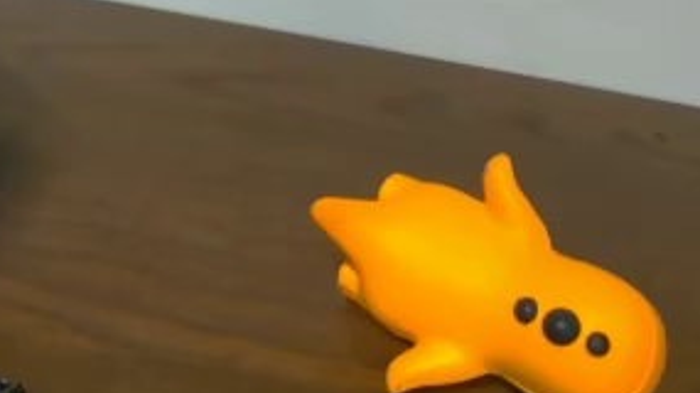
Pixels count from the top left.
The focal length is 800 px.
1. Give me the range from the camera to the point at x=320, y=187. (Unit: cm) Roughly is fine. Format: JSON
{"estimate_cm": 44}
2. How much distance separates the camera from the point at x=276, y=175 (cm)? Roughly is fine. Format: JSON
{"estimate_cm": 45}
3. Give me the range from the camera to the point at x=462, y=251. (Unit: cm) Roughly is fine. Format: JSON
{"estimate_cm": 32}
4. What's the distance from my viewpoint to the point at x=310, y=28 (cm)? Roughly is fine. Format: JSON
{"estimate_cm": 62}
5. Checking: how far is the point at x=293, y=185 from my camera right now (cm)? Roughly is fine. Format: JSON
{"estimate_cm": 44}
